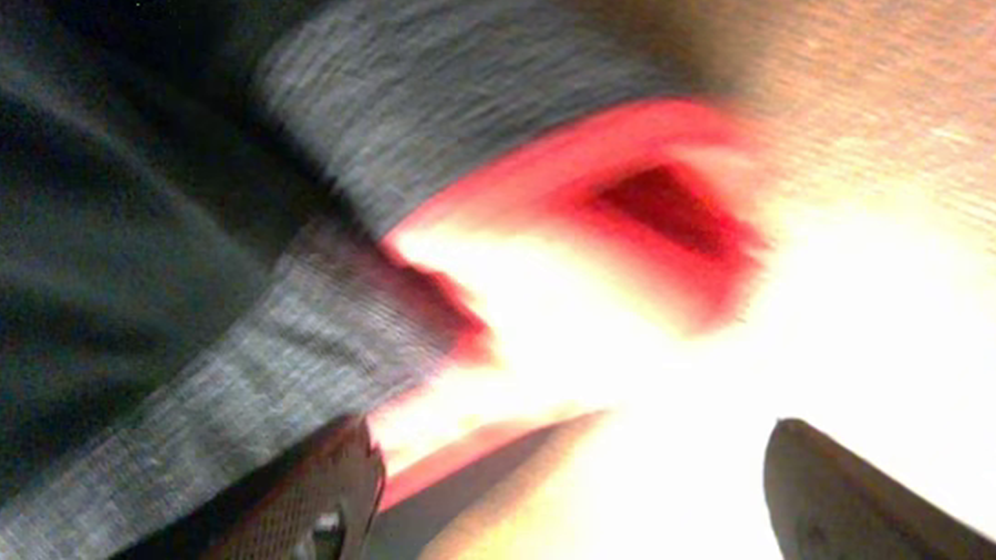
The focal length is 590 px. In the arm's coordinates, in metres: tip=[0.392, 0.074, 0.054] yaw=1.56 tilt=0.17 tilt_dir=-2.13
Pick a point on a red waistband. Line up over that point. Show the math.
Red waistband: at (670, 219)
Where the gripper would land: (593, 334)
Offset right in the image ≈ 0.016 m
Offset up in the image ≈ 0.024 m
Image right, in the arm's axes = (cos(yaw), sin(yaw)) = (cos(1.56), sin(1.56)) = (0.011, 1.000)
Image up, in the arm's axes = (-sin(yaw), cos(yaw)) = (-1.000, 0.011)
Move = offset right · image right + offset up · image up = 0.016 · (0.011, 1.000) + 0.024 · (-1.000, 0.011) = (-0.024, 0.016) m
Goal = tip + move = (0.392, 0.074) + (-0.024, 0.016) = (0.368, 0.090) m
Distance to move = √((-0.024)² + 0.016²) = 0.029 m
Lined up before moving (within 0.02 m)? 0.029 ≥ 0.02, so no
